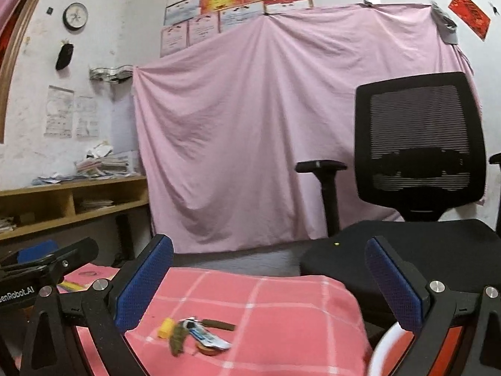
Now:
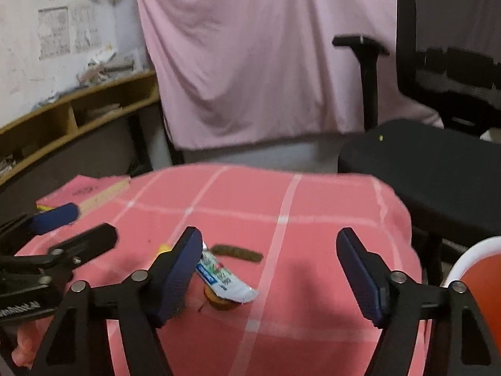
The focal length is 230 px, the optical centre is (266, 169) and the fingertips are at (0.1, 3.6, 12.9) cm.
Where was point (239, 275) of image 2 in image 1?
[219, 336]
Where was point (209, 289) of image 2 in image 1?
[199, 343]
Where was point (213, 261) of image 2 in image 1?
[202, 329]
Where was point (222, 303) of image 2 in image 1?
[208, 350]
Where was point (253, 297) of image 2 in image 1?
[229, 346]
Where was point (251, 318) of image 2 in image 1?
[227, 361]
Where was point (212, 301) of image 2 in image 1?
[201, 349]
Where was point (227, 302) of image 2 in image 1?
[211, 349]
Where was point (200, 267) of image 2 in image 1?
[194, 331]
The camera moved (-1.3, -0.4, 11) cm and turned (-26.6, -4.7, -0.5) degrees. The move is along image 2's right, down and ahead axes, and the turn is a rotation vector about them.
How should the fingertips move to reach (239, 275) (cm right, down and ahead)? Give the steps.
In image 1: (219, 336)
Lens distortion: too large to triangulate
Depth by eye ~ 16.4 cm
Right of the camera ~ -2.1 cm
Down from the camera ~ 8.2 cm
From the fingertips = (right, down, depth) - fingertips = (-2.1, 8.2, 16.4) - (0.1, 3.6, 12.9) = (-2.2, 4.6, 3.5) cm
Is that point where the fingertips would close? no
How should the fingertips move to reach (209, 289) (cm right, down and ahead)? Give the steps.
In image 1: (199, 343)
Lens distortion: too large to triangulate
Depth by eye ~ 14.7 cm
Right of the camera ~ -4.2 cm
Down from the camera ~ 8.7 cm
From the fingertips = (right, down, depth) - fingertips = (-4.2, 8.7, 14.7) - (0.1, 3.6, 12.9) = (-4.3, 5.1, 1.8) cm
Is that point where the fingertips would close? no
